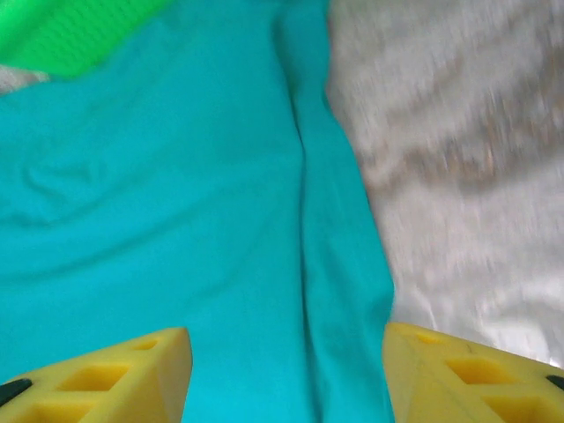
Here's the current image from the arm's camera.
Is the gap between the camera and the spot at (375, 88) smaller than 5.5in? Yes or no?
=> no
Which one is deeper in the image, the spot at (176, 141) or the spot at (545, 291)?
=> the spot at (176, 141)
How do the spot at (404, 408) and the spot at (123, 82) compare, which is closer to the camera?
=> the spot at (404, 408)
What's the 3D distance the spot at (176, 141) to the spot at (375, 88)?
=> 5.5in
Work out how far the spot at (482, 161) is from the camera's viewpoint.
=> 7.6in
How far back from the lens is the spot at (304, 175)?
=> 8.6in
